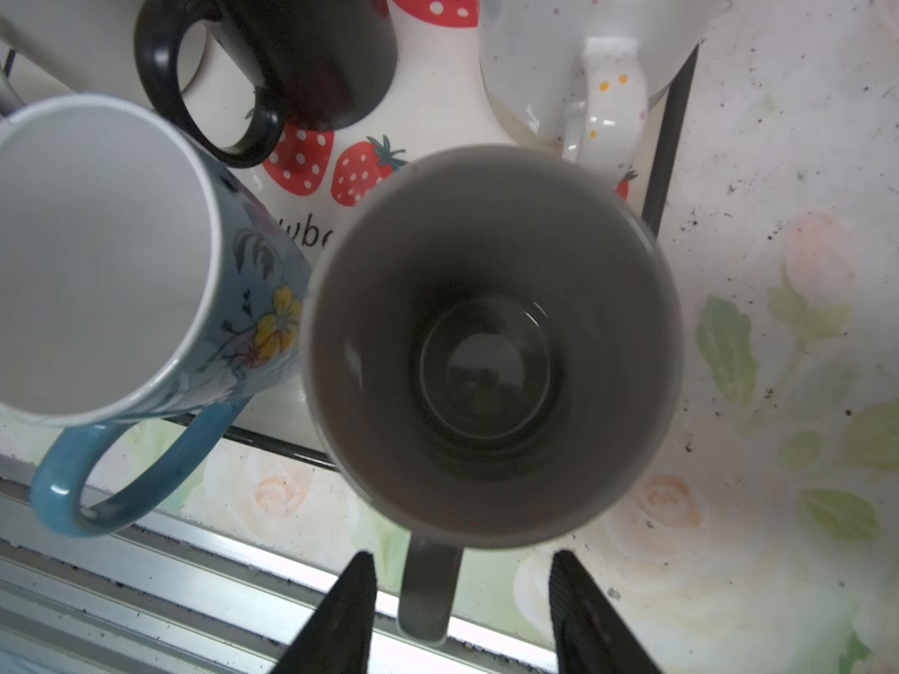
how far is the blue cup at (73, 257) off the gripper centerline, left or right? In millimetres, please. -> 125 left
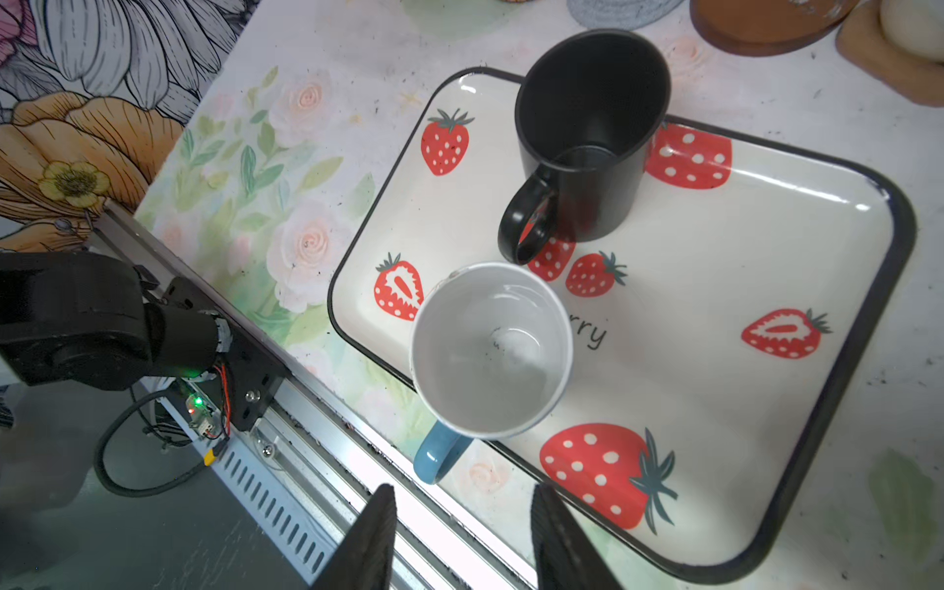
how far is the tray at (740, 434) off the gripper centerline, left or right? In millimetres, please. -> 179 right
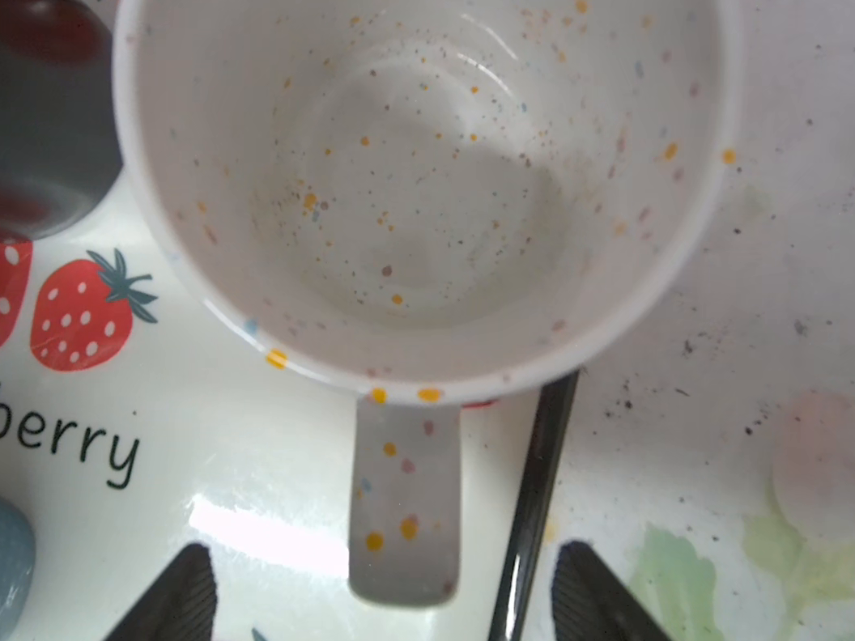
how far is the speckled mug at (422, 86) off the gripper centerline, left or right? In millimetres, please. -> 14 right
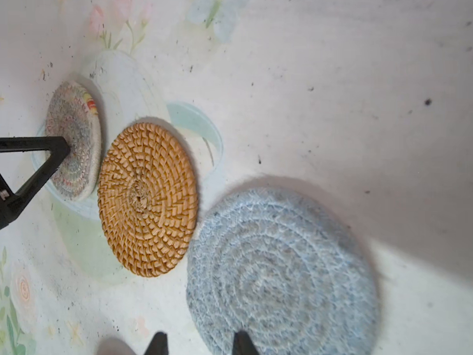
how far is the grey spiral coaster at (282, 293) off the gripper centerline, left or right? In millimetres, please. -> 44 right
